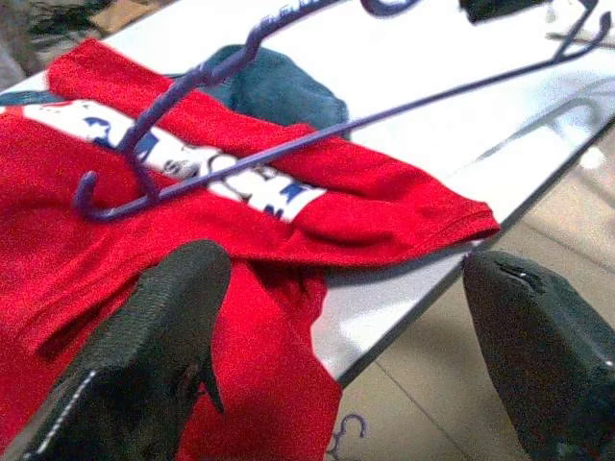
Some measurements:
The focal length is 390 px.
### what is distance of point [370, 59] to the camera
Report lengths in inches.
14.7

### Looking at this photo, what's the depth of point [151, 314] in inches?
2.5

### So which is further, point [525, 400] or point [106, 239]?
point [106, 239]

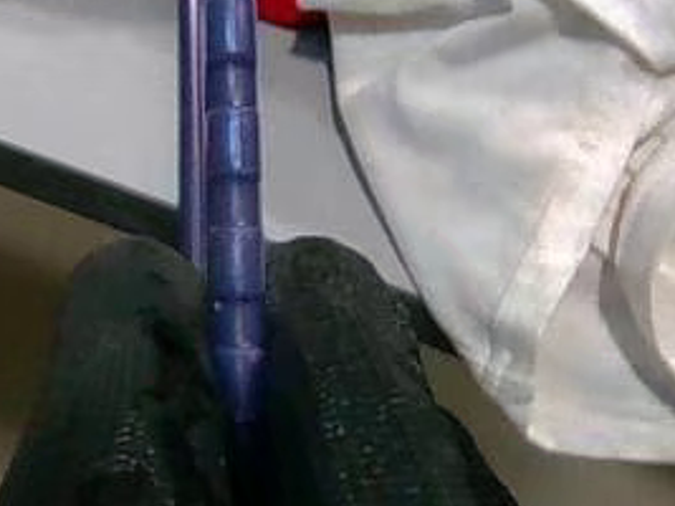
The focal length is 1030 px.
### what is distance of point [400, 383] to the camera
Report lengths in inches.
2.9

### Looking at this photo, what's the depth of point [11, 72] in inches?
10.9

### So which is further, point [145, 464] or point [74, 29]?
point [74, 29]

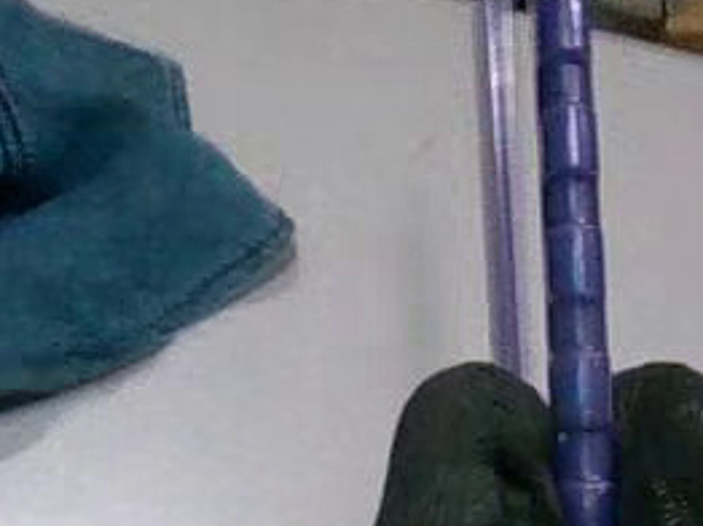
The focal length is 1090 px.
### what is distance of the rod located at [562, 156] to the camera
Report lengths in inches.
3.7

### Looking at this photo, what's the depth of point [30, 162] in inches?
15.8

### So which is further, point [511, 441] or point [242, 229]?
point [242, 229]

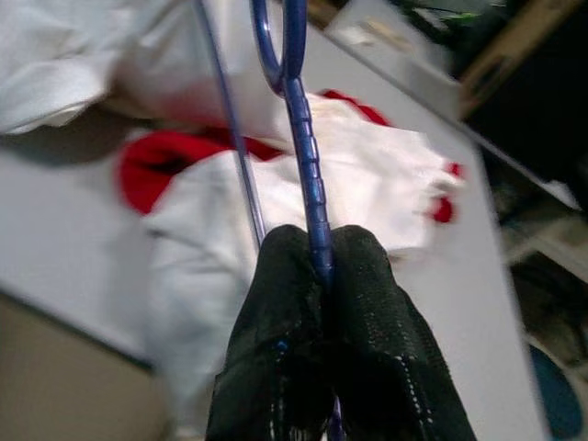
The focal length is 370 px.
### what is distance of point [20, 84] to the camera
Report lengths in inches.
10.1

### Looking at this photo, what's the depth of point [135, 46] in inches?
10.0

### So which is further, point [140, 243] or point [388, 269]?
point [140, 243]

